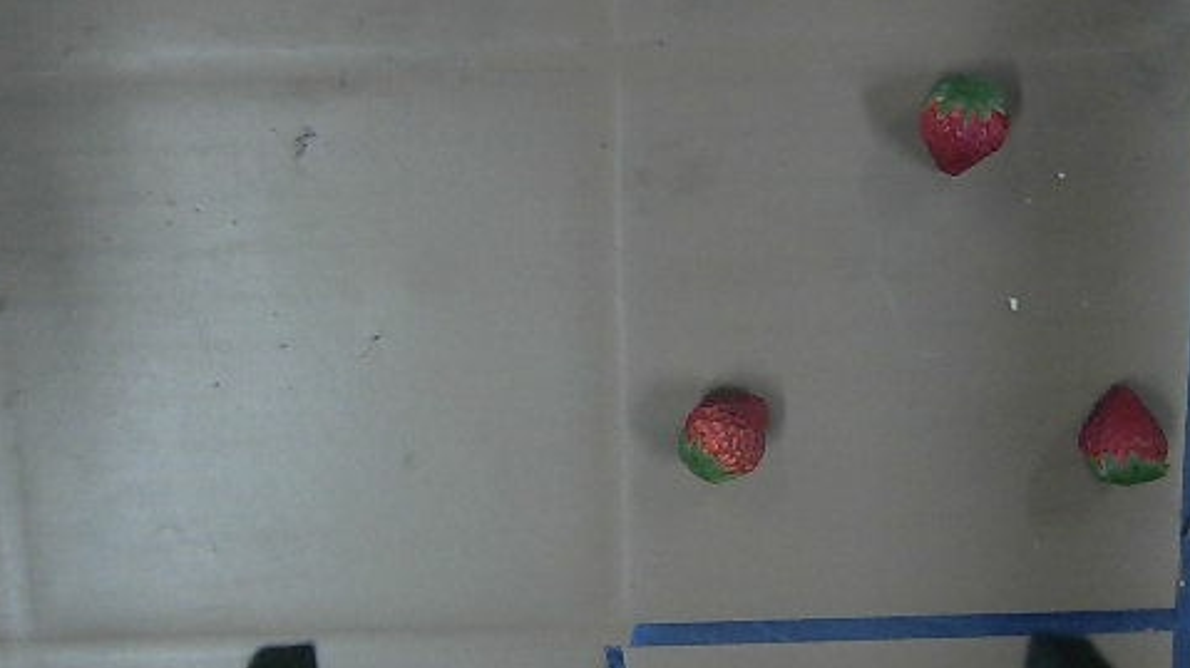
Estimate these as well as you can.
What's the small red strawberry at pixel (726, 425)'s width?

3.0 cm

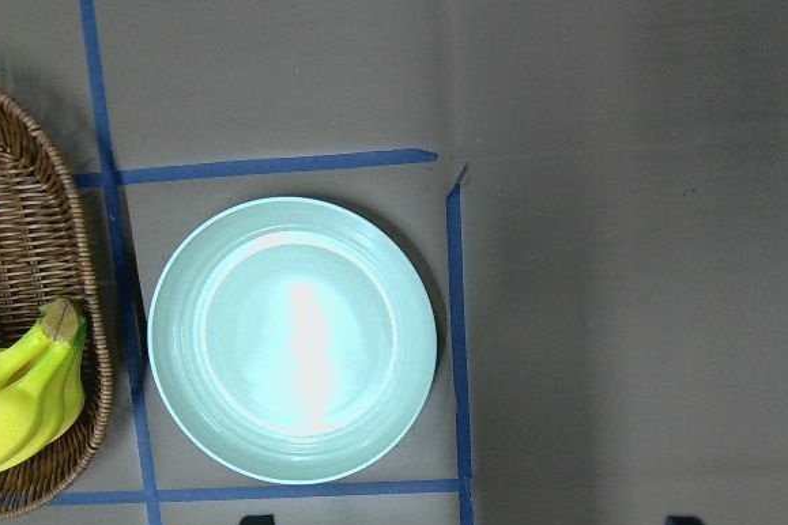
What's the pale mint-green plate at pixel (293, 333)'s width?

19.4 cm

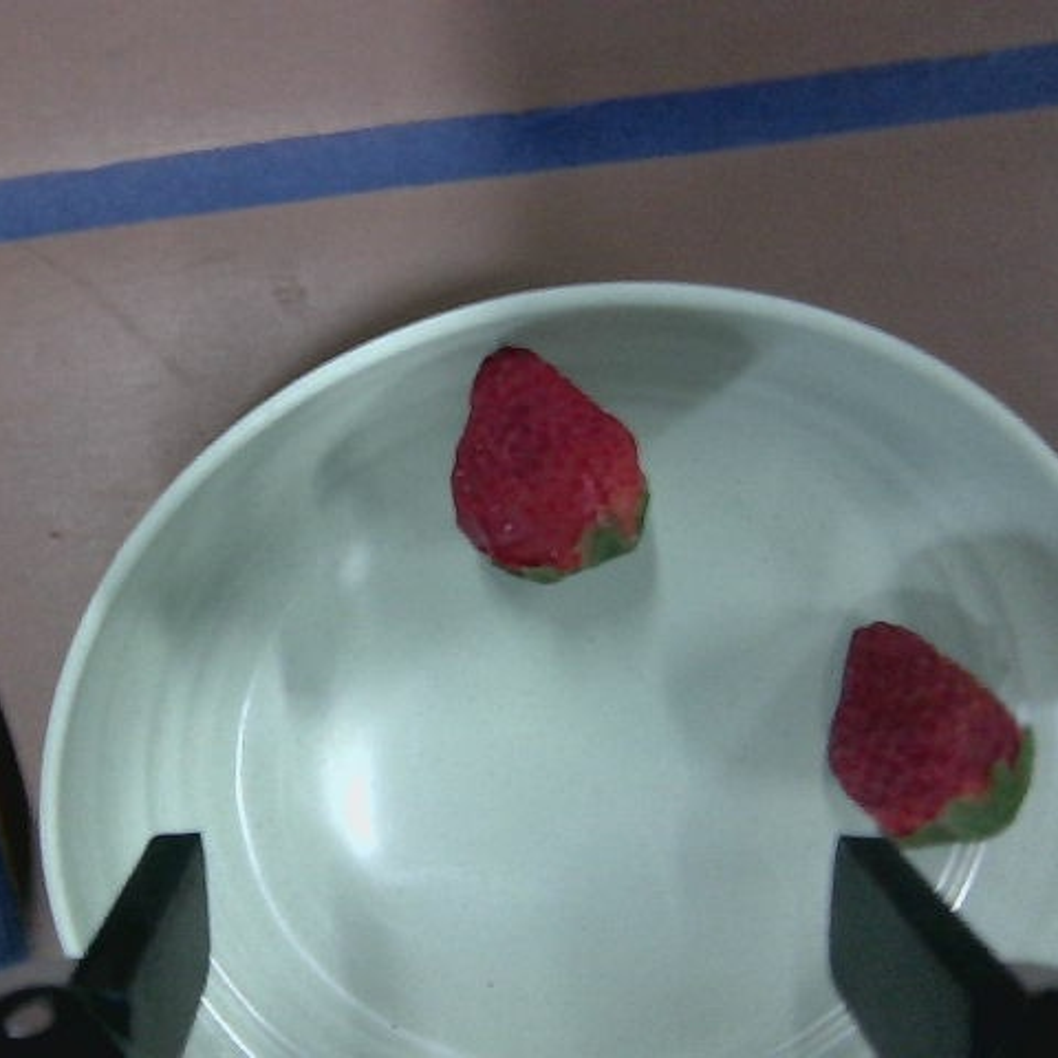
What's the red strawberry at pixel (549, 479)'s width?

3.0 cm

